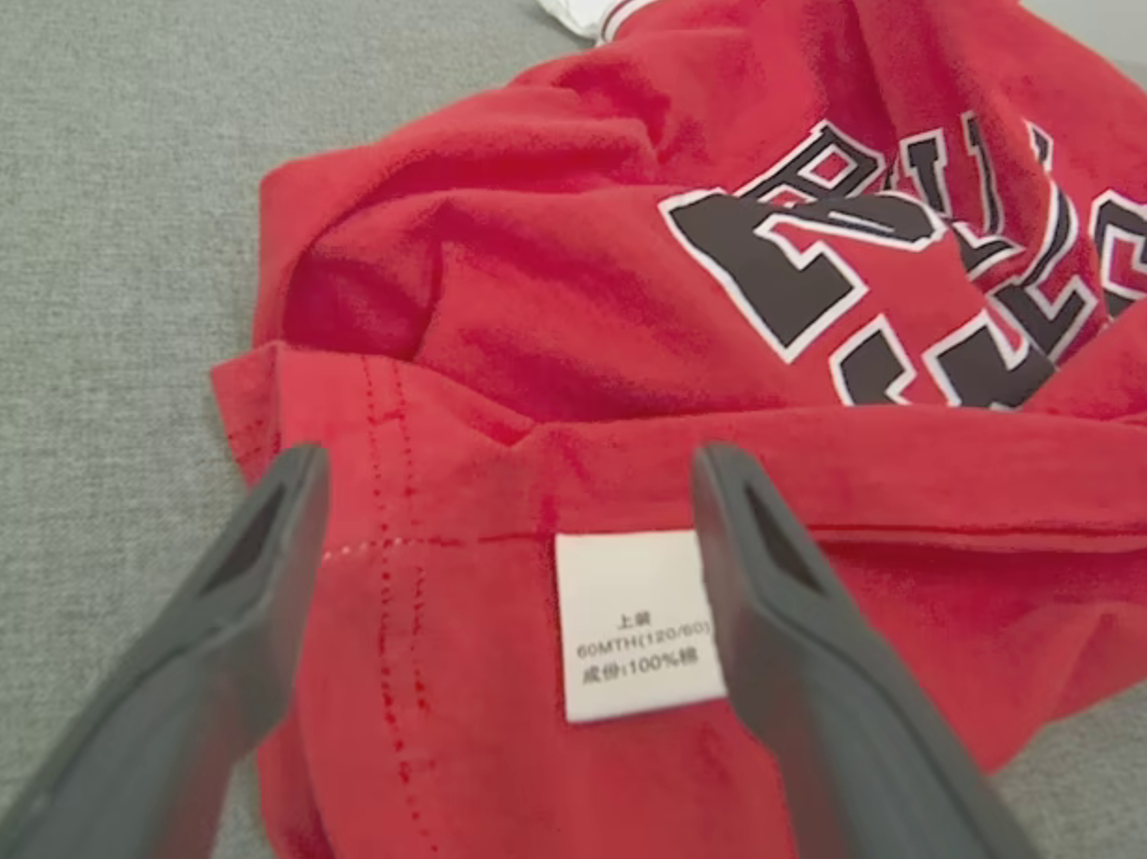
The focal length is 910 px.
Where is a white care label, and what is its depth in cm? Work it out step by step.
Pixel: (637, 639)
Edge pixels: (634, 534), (645, 711)
Size in the image = sqrt((645 - 634)**2 + (711 - 534)**2) = 177 px
Real size ~ 2.7 cm
Distance = focal length * real size / size in the image = 910 * 2.7 / 177 = 13.9 cm
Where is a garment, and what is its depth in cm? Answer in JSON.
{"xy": [811, 219], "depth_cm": 19.3}
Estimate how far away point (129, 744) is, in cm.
6.7
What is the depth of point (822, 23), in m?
0.271
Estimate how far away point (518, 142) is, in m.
0.178
